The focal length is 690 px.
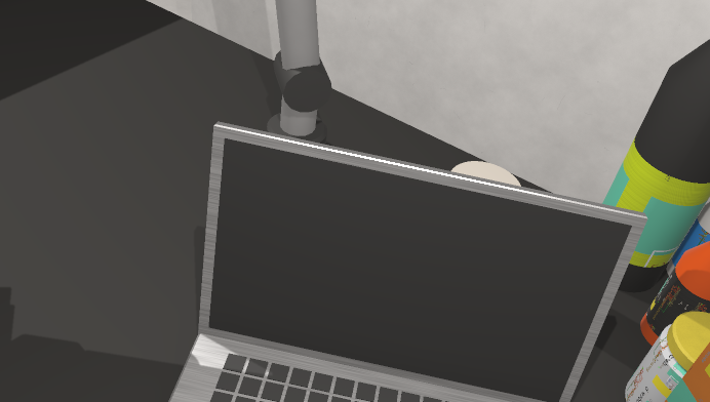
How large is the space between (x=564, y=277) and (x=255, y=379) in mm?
266

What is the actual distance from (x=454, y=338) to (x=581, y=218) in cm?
14.9

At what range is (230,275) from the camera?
57.4 cm

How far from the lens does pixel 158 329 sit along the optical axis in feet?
2.04

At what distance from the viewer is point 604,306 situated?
538 mm

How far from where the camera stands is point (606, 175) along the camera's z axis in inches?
43.52

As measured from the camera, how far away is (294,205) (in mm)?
535

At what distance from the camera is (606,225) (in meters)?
0.51

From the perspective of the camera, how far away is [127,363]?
591 millimetres

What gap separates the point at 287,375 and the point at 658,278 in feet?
1.36

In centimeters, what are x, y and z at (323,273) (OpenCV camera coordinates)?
(-2.5, 5.9, 56.0)

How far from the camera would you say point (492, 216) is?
1.690ft

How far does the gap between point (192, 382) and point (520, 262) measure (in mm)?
284

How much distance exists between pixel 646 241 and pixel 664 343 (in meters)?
0.14

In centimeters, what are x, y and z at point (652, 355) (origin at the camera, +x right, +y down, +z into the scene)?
(25.5, 13.3, 58.4)

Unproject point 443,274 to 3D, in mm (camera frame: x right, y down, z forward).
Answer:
(70, 58, 545)

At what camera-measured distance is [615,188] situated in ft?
2.28
